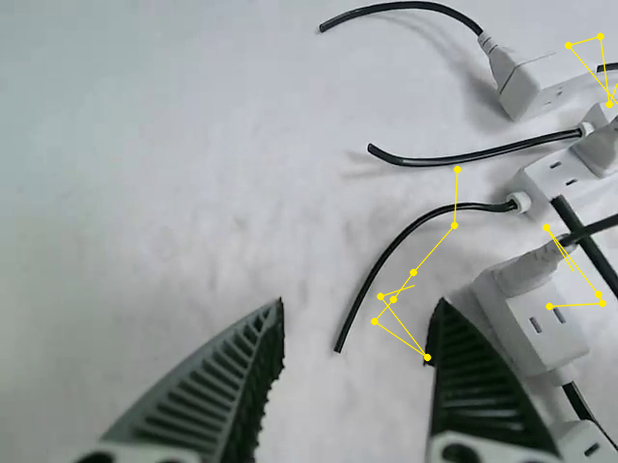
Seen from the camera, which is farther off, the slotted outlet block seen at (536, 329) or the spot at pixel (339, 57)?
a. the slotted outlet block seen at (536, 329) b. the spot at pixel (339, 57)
b. the spot at pixel (339, 57)
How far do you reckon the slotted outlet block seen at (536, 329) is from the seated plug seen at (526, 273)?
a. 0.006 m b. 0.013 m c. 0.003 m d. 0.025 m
d. 0.025 m
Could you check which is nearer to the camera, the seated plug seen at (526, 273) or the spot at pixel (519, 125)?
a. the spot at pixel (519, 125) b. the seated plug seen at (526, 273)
b. the seated plug seen at (526, 273)
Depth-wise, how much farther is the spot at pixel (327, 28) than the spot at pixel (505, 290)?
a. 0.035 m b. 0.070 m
b. 0.070 m
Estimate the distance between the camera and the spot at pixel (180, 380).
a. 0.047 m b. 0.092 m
b. 0.092 m
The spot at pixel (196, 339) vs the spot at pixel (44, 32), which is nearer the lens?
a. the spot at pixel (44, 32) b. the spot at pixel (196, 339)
b. the spot at pixel (196, 339)
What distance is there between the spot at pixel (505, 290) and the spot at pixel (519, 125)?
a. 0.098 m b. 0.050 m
a. 0.098 m
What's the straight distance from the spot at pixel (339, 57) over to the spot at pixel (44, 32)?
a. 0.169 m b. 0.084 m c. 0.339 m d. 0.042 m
a. 0.169 m
